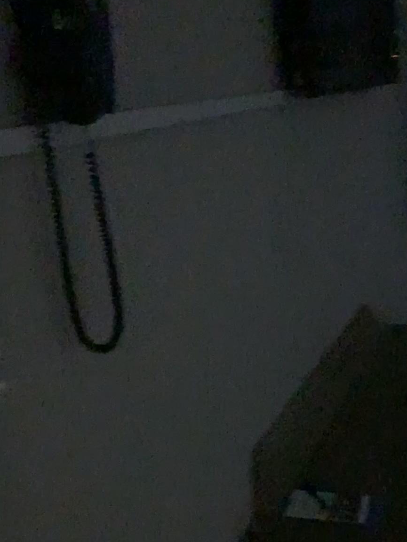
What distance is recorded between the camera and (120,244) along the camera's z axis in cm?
127

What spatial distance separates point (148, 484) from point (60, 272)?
20.1 inches

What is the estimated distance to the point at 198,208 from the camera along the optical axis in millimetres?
1626

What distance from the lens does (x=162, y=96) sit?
4.87 feet

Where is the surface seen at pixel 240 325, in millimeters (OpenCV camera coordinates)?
(91, 135, 1851)

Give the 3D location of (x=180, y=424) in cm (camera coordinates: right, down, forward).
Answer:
(-5, 31, 152)

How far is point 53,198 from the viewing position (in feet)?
3.37

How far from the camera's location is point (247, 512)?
1812 millimetres

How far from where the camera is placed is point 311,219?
2497 mm

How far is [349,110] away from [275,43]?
106 centimetres

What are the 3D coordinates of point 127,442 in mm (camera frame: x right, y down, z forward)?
(-135, 303, 1308)

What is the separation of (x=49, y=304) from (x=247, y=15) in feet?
3.80

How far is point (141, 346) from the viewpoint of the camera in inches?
52.9

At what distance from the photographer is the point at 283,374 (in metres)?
2.16

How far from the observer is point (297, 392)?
89.6 inches
